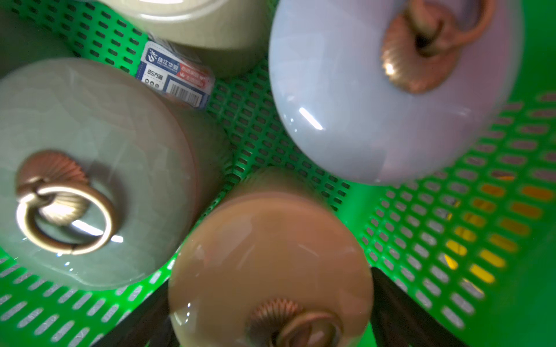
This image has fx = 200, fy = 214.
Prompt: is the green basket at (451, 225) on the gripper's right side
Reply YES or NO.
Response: YES

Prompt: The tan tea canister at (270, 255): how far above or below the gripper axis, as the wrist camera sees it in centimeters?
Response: up 3.5 centimetres

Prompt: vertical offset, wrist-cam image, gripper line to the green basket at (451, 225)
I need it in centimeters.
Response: up 2.1 centimetres

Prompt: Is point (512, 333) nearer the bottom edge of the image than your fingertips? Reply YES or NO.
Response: YES

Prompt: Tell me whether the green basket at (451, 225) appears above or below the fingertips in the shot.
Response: above

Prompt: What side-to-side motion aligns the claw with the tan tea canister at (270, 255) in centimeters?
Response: left 0.2 centimetres

